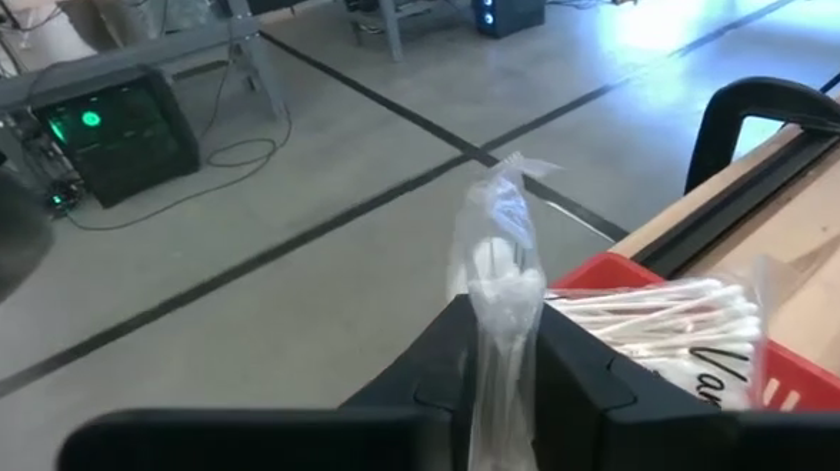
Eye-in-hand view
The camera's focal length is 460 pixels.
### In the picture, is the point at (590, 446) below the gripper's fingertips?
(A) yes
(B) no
(A)

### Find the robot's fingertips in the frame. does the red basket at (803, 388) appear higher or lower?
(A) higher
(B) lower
(B)

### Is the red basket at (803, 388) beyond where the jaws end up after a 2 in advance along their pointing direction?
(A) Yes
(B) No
(B)

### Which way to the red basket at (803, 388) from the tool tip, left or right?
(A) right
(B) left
(A)

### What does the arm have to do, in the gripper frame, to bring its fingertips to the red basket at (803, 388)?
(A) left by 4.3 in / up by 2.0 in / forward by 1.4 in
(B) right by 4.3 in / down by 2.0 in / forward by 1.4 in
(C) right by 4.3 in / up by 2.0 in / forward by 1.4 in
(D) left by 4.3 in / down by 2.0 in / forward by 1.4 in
(B)

